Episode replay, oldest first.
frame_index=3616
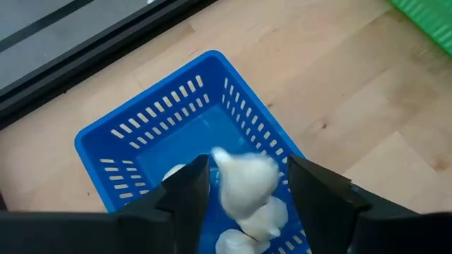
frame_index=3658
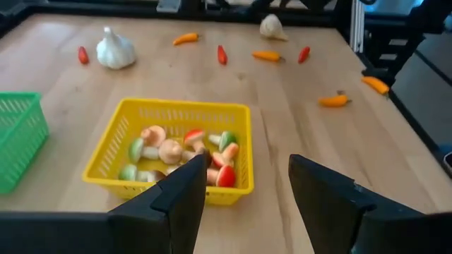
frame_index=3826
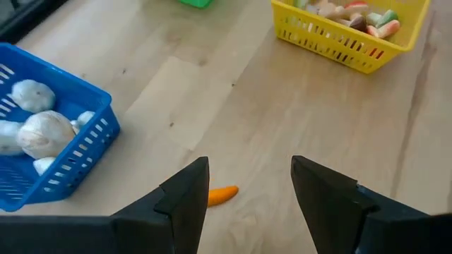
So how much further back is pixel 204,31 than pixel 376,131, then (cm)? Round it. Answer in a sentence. Taking pixel 376,131 as the reference, pixel 204,31 is farther away by 7 centimeters.
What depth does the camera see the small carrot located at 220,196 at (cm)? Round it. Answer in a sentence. From the look of it, the small carrot located at 220,196 is 21 centimeters from the camera.
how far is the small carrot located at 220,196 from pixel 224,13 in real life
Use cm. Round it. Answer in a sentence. From pixel 224,13 to the small carrot located at 220,196 it is 25 centimeters.
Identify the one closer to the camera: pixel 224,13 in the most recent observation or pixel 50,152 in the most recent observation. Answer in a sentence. Between pixel 224,13 in the most recent observation and pixel 50,152 in the most recent observation, the one that comes first in depth is pixel 50,152 in the most recent observation.
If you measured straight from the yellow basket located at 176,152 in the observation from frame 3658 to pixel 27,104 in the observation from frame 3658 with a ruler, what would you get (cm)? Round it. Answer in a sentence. The segment joining the yellow basket located at 176,152 in the observation from frame 3658 and pixel 27,104 in the observation from frame 3658 has a length of 19 centimeters.
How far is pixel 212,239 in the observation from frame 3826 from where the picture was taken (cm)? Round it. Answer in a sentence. The distance from the camera to pixel 212,239 in the observation from frame 3826 is 20 centimeters.
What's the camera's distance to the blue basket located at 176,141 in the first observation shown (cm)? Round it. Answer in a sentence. The depth of the blue basket located at 176,141 in the first observation shown is 20 centimeters.
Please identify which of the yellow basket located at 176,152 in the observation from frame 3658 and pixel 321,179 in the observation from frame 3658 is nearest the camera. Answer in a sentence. Weighing the yellow basket located at 176,152 in the observation from frame 3658 against pixel 321,179 in the observation from frame 3658 for camera distance, the nearer is pixel 321,179 in the observation from frame 3658.
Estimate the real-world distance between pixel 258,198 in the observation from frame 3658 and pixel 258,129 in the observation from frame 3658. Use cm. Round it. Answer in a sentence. Going straight from pixel 258,198 in the observation from frame 3658 to pixel 258,129 in the observation from frame 3658 covers 10 centimeters.
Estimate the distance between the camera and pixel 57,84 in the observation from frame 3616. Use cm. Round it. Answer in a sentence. The camera is separated from pixel 57,84 in the observation from frame 3616 by 21 centimeters.
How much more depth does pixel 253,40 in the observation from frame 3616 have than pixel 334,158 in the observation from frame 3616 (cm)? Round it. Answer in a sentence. Subtracting the depth of pixel 334,158 in the observation from frame 3616 from that of pixel 253,40 in the observation from frame 3616 gives 3 centimeters.
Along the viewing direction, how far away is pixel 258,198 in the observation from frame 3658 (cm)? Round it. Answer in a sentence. Measured from the camera, pixel 258,198 in the observation from frame 3658 is 26 centimeters away.
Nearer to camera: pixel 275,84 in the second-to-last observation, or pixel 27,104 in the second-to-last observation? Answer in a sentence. The nearer to the camera, of pixel 275,84 in the second-to-last observation and pixel 27,104 in the second-to-last observation, is pixel 27,104 in the second-to-last observation.
